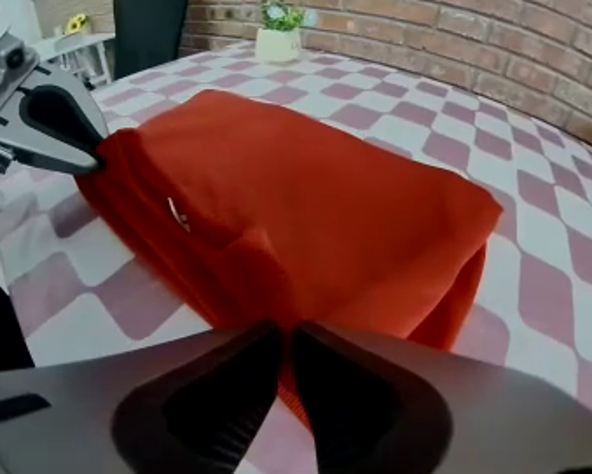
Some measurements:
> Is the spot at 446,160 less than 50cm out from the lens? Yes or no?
yes
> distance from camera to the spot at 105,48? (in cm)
111.3
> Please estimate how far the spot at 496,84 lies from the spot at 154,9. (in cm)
113.6
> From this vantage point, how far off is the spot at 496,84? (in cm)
45.5
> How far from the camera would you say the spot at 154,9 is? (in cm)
67.8
